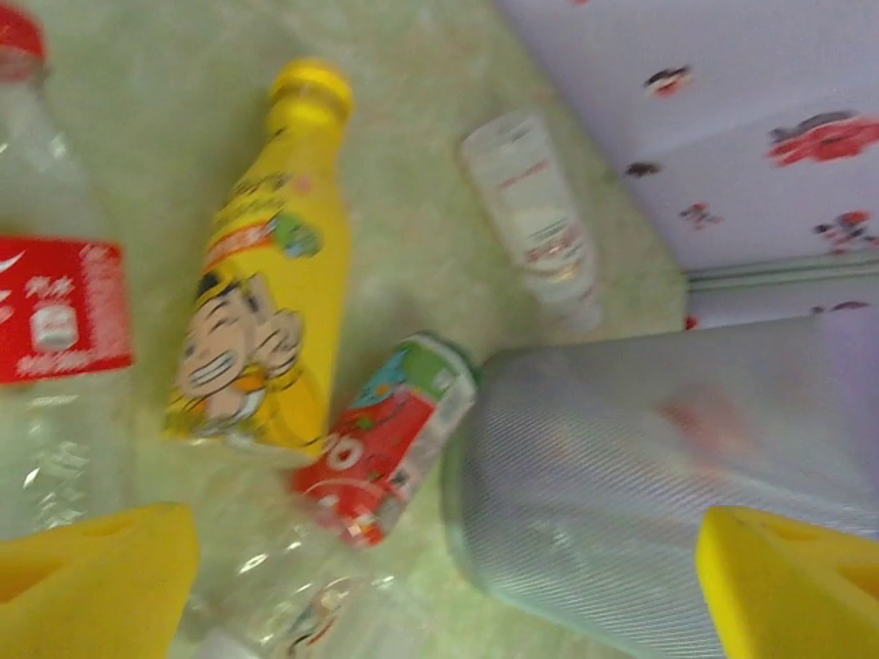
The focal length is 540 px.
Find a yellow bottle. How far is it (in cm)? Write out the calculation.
Location: (268, 330)
Endpoints: (210, 243), (346, 267)
Size in the image = √((346 − 210)² + (267 − 243)²) = 138 px
True size ≈ 6.1 cm
Distance = focal length × true size ÷ size in the image = 540 × 6.1 ÷ 138 = 23.9 cm
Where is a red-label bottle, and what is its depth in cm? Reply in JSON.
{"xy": [58, 313], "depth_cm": 17.1}
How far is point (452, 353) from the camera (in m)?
0.327
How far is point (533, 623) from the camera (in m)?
0.483
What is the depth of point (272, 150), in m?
0.266
